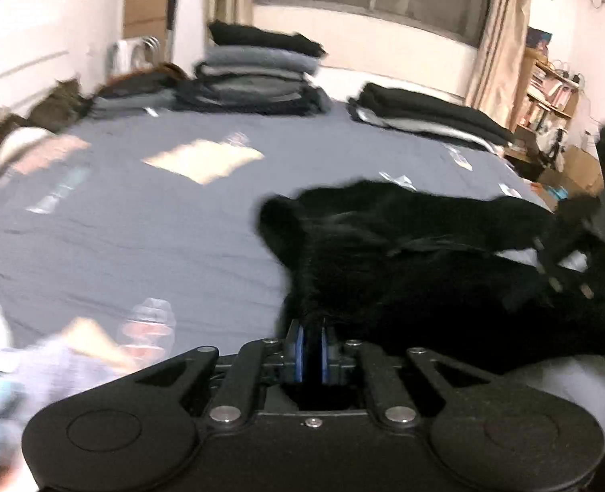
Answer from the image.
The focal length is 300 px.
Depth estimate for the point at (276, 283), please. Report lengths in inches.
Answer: ~13.5 inches.
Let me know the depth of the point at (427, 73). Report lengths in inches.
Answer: ~63.1 inches.
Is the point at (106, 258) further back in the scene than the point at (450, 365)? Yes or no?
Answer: Yes.
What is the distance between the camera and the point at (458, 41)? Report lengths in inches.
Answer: ~56.7 inches.
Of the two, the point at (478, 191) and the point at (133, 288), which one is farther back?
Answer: The point at (478, 191).
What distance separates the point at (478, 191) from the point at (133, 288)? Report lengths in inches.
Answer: ~27.9 inches.
